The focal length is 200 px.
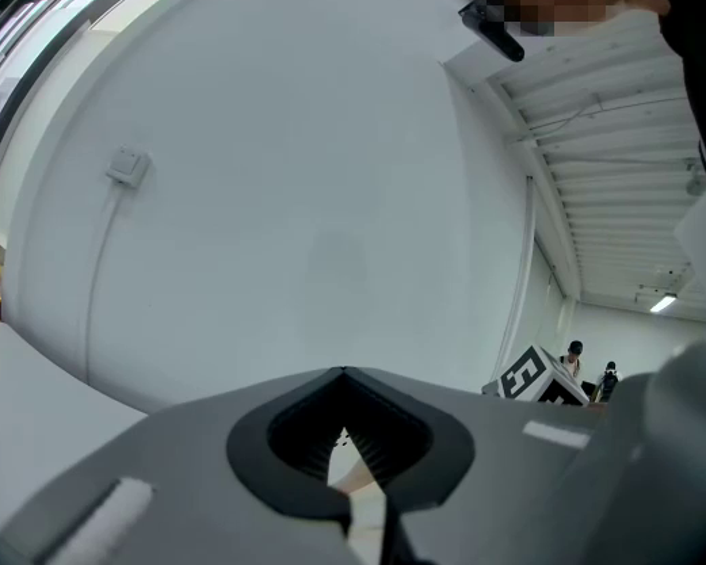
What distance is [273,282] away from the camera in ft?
1.630

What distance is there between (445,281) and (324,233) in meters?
0.540

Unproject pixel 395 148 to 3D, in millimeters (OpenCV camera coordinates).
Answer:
(147, -458, 613)

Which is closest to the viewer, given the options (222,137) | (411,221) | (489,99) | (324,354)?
(222,137)

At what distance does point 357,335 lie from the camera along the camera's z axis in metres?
0.634

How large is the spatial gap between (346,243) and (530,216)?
1.587 m

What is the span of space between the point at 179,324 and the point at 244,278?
0.200 m

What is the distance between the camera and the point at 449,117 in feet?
2.398

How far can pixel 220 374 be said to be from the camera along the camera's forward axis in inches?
17.97

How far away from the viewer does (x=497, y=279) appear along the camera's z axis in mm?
1051

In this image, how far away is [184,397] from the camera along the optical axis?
414mm

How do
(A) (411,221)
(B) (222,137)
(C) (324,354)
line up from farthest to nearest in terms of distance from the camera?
(A) (411,221), (C) (324,354), (B) (222,137)

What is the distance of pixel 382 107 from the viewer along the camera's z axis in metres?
0.570

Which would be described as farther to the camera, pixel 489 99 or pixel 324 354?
pixel 489 99

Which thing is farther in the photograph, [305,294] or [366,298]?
[366,298]

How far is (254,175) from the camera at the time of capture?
1.431ft

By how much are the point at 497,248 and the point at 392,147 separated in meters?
0.848

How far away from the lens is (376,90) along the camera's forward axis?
548 millimetres

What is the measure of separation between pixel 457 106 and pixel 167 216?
1.268 m

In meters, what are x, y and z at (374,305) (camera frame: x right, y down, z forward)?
(0.069, 0.074, 0.649)

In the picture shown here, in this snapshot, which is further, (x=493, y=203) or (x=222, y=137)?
(x=493, y=203)

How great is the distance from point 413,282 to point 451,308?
276mm

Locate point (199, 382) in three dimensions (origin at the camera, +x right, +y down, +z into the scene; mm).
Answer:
(-395, 268, 432)
